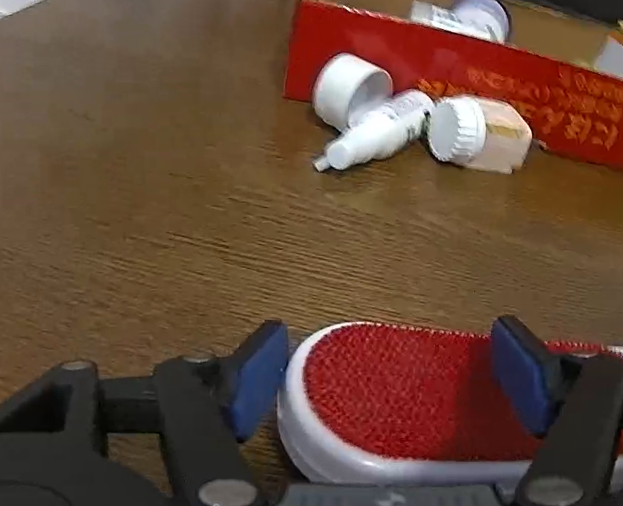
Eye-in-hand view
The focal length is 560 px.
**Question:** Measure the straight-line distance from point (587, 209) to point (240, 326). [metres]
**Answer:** 0.231

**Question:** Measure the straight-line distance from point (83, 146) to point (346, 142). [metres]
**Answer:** 0.143

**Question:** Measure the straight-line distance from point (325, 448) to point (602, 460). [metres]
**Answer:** 0.075

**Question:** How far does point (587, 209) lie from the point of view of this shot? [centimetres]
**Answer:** 31.3

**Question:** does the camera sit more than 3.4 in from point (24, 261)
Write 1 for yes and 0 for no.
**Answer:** 1

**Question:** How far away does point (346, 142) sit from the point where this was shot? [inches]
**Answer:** 11.2

